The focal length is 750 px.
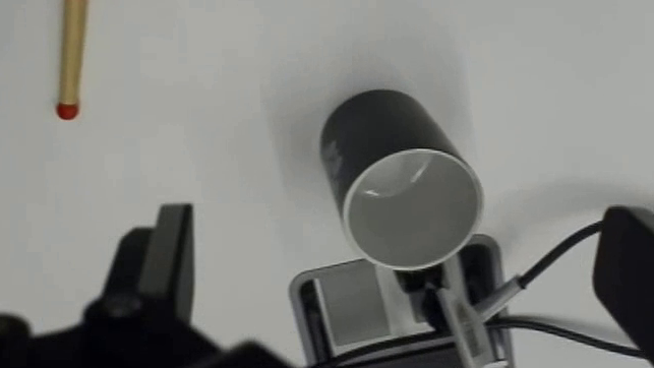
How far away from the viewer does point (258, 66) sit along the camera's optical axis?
49.3cm

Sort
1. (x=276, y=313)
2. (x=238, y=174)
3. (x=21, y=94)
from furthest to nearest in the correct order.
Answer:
(x=276, y=313), (x=238, y=174), (x=21, y=94)

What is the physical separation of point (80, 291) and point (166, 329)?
0.49 m

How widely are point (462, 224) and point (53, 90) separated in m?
0.28

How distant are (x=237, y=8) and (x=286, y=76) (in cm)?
5.7

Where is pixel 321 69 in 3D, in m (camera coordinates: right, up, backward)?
(-0.004, 0.077, -0.499)

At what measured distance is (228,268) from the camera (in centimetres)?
56.7

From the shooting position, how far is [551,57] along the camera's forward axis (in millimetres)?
516

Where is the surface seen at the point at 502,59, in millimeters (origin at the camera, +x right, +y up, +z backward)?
(117, 84, -512)

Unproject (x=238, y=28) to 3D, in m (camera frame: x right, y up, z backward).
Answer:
(-0.058, 0.101, -0.480)

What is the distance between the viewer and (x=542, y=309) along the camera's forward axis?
2.016 feet

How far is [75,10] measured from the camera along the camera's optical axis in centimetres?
44.6

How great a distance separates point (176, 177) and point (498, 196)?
23.5cm

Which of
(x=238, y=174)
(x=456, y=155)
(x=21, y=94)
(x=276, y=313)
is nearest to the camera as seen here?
(x=456, y=155)

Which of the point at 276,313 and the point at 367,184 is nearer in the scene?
the point at 367,184

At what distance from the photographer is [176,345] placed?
10.6 centimetres

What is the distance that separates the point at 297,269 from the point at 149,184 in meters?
0.13

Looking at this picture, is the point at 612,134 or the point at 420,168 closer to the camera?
the point at 420,168

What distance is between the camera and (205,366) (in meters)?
0.09

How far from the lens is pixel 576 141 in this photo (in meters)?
0.55

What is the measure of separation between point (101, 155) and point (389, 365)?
0.933ft

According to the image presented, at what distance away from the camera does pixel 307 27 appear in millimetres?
484

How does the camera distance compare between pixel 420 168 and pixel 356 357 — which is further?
pixel 356 357
